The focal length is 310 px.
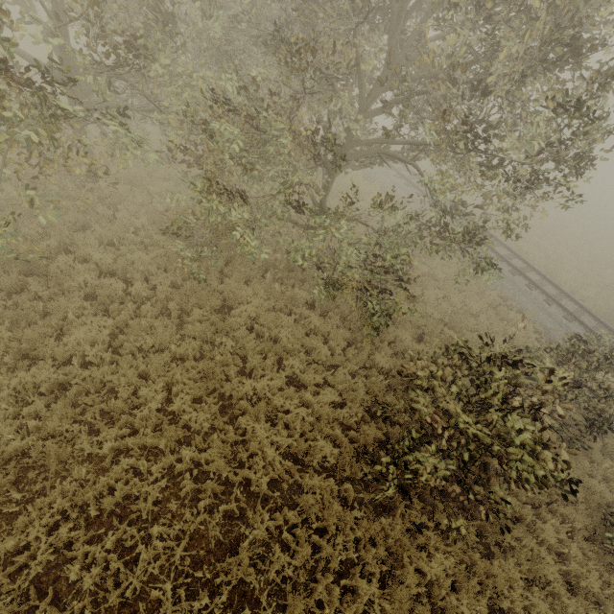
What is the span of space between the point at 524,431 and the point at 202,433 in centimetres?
577

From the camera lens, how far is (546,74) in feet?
17.6

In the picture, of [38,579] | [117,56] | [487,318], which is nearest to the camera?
[38,579]

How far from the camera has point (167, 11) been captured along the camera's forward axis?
255 inches

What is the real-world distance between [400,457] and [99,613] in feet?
16.7

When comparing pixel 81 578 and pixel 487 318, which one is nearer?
pixel 81 578

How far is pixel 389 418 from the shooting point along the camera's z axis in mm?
8047

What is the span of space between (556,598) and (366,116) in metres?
10.8

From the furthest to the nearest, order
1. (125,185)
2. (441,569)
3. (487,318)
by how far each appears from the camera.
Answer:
(487,318) → (125,185) → (441,569)

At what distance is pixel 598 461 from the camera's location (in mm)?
8938

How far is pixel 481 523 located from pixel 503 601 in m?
1.24

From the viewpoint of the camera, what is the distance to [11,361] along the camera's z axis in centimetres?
562

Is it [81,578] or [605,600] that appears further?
[605,600]

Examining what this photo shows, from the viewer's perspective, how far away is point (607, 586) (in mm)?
6902

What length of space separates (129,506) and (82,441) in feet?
5.08

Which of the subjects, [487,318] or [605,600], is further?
[487,318]

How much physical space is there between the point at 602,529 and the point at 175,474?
9917mm

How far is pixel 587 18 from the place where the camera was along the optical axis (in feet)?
14.3

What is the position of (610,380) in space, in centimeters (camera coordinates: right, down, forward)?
(733, 177, 741)

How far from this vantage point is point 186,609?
4.36 metres

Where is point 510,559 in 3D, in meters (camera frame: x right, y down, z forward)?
(4.18, 5.18, 6.29)

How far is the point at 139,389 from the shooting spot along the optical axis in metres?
6.64

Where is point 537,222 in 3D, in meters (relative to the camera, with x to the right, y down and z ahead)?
(17.29, -6.36, 23.00)
